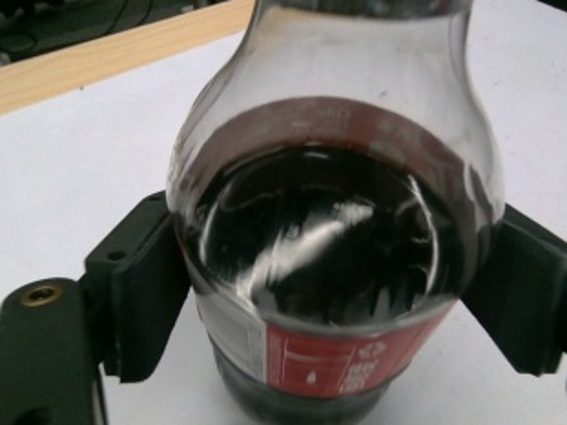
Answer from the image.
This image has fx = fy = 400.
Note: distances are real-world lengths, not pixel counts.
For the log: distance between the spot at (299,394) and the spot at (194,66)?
24.6 cm
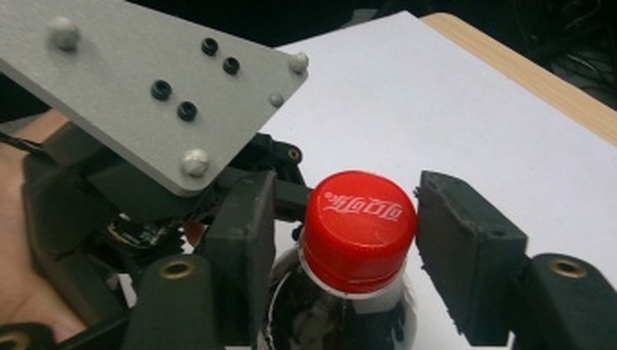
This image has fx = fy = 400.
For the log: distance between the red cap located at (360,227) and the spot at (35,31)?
7.9 cm
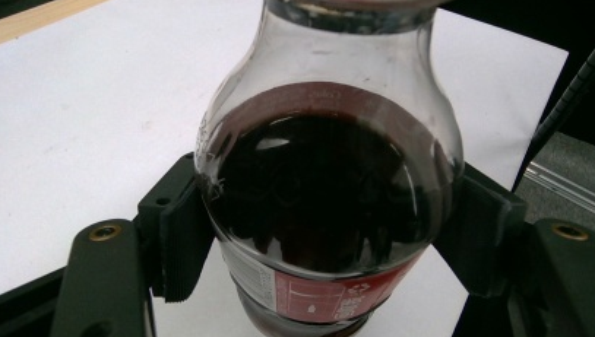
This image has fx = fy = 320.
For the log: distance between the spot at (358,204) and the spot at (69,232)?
22.4 cm
